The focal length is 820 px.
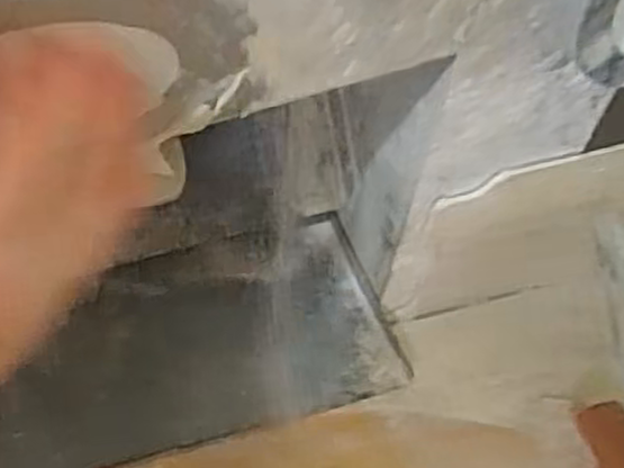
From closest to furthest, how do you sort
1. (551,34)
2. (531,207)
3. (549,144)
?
1. (551,34)
2. (549,144)
3. (531,207)

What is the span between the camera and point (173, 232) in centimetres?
53.0

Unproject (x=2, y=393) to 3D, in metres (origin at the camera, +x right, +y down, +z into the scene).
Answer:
(-0.196, 0.100, 0.492)

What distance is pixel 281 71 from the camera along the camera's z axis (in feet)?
1.11

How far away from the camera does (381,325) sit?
55.0 centimetres

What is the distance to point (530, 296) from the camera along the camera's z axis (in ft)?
1.93

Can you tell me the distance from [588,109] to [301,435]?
0.777 feet

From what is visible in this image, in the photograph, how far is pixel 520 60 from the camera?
39.7cm

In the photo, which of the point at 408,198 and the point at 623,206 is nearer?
the point at 408,198

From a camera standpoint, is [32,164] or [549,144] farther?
[549,144]

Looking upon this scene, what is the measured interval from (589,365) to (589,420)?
60mm

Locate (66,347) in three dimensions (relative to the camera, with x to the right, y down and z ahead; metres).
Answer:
(-0.161, 0.073, 0.519)

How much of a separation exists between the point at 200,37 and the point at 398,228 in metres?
0.22

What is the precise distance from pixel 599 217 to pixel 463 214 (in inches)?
4.04

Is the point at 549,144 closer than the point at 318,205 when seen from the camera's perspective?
Yes

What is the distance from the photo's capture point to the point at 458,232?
1.643 feet

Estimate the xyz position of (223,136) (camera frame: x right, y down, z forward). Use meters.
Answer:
(-0.057, -0.060, 0.519)

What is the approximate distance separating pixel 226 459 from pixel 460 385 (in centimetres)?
15.5

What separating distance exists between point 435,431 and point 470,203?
14.1cm

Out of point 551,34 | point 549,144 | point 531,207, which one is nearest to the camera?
point 551,34

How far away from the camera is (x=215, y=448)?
1.610 feet

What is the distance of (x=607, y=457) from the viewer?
0.50 meters

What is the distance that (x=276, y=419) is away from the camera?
50.5 centimetres
